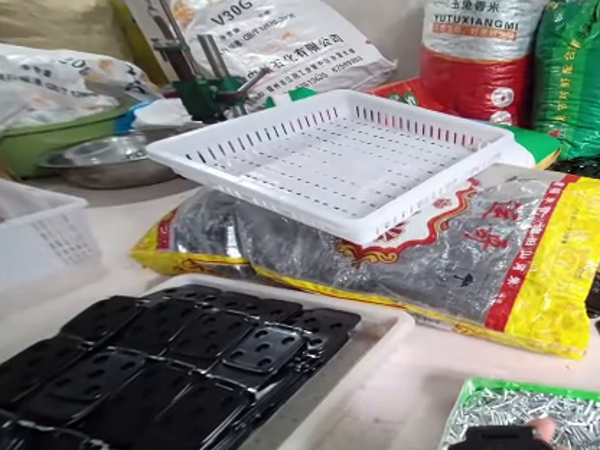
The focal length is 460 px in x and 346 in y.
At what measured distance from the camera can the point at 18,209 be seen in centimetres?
108.2

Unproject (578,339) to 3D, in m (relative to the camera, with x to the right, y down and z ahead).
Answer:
(0.251, 0.147, 0.372)

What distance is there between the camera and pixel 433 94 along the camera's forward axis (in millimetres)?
1122

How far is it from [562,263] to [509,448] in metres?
0.287

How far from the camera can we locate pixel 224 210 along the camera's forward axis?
67.4 centimetres

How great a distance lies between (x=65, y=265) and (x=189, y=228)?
0.952 feet

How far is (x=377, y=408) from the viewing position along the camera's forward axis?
1.429 ft

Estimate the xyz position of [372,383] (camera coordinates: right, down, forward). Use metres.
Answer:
(0.067, 0.212, 0.466)

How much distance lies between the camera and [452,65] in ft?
3.536

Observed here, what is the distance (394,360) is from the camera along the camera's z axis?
47.9 centimetres

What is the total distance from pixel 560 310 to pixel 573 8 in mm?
955

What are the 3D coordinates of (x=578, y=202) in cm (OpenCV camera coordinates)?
(31.9, -4.1, 48.0)

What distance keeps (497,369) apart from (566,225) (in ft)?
0.741

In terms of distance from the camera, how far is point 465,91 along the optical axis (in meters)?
1.083

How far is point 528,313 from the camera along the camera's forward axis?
0.407 metres

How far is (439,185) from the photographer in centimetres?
55.9
